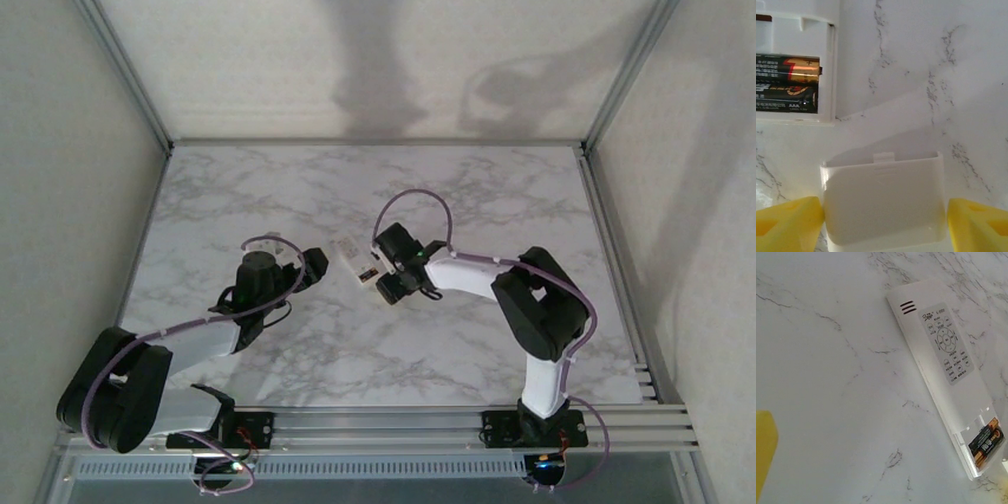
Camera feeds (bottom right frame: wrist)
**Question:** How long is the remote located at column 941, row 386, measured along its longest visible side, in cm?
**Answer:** 15.2 centimeters

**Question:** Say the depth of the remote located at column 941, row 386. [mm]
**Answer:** 201 millimeters

